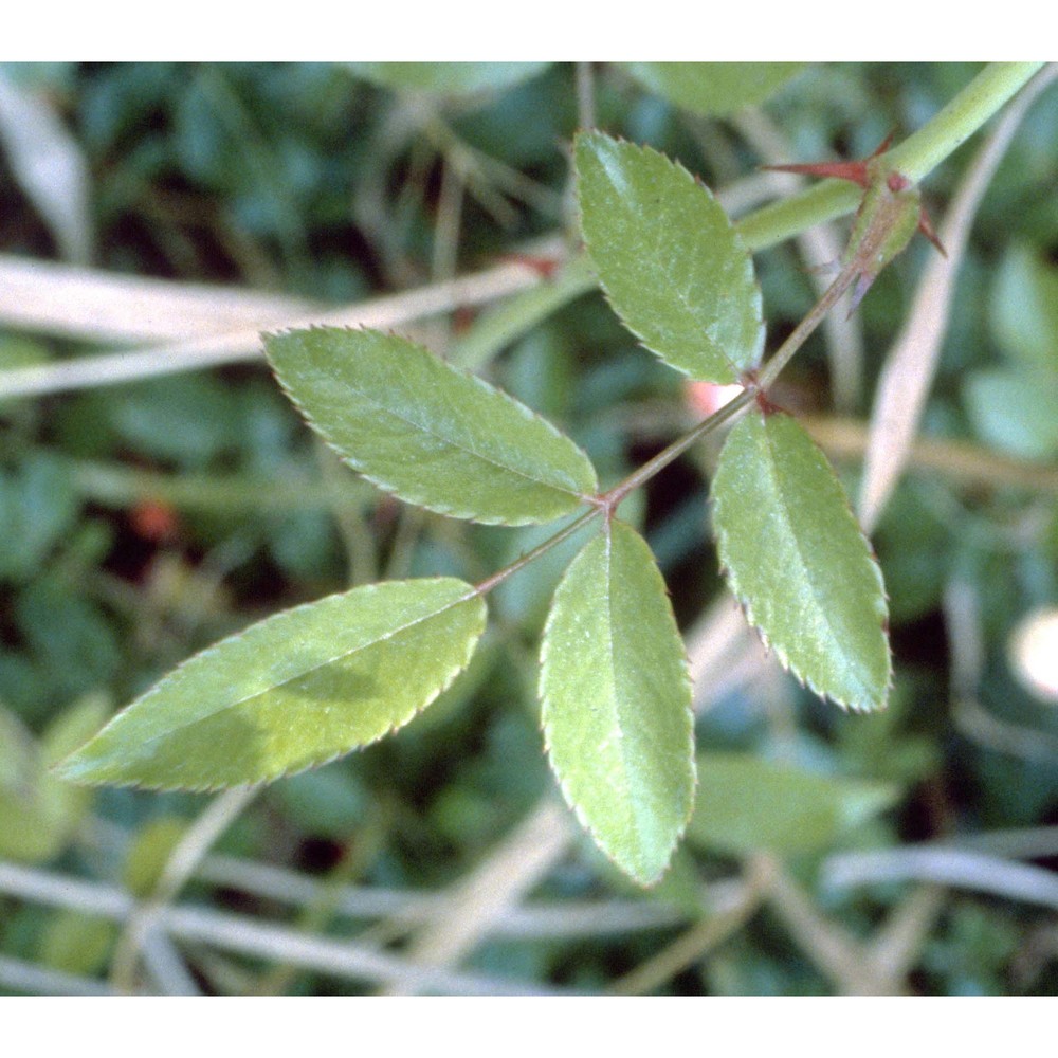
the curved stem at pixel <900, 156> physical width: 0.003 metres.
the green leaflet at pixel <290, 691> long side: 0.033 metres.
